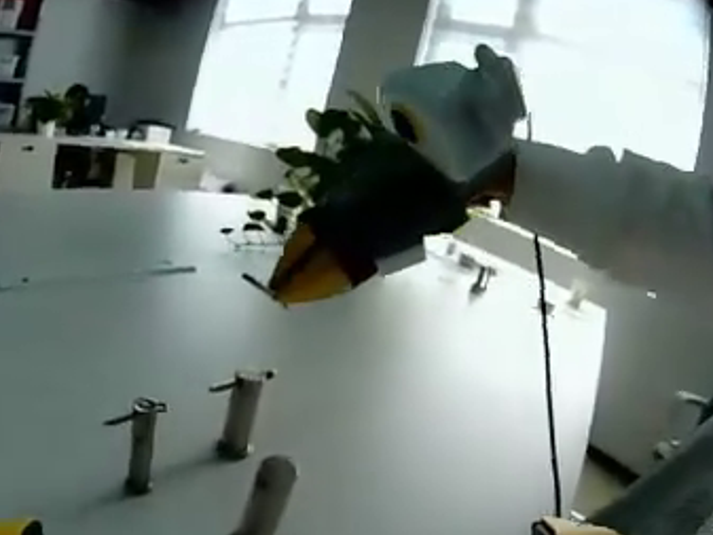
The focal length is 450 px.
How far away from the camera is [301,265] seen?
0.909ft

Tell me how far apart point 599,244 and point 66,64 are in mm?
5674

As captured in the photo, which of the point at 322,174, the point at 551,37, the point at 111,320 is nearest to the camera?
the point at 111,320

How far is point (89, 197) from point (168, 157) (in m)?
2.43

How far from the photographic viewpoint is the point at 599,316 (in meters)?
1.51

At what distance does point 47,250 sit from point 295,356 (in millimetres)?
399

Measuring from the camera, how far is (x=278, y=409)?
0.35 meters

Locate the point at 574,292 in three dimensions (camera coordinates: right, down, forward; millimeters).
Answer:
(820, 67, 1541)

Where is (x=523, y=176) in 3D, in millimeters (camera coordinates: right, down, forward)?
(119, -66, 298)

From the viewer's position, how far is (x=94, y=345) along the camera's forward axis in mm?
351

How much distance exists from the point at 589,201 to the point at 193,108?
174.79 inches

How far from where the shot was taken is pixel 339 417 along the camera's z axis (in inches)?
14.74

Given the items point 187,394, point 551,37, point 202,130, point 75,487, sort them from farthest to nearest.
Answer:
1. point 202,130
2. point 551,37
3. point 187,394
4. point 75,487

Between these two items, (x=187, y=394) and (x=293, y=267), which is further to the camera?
(x=187, y=394)

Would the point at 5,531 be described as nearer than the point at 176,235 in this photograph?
Yes

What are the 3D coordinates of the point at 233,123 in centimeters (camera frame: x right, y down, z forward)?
(-104.2, -131.2, 376.8)

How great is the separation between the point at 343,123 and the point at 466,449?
2.291ft

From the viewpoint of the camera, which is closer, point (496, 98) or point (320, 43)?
point (496, 98)

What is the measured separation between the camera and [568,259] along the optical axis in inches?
87.76

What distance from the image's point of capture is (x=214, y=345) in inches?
16.74

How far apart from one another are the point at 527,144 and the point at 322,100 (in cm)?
316.9

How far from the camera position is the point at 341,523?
25.3 cm

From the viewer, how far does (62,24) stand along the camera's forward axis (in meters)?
3.86
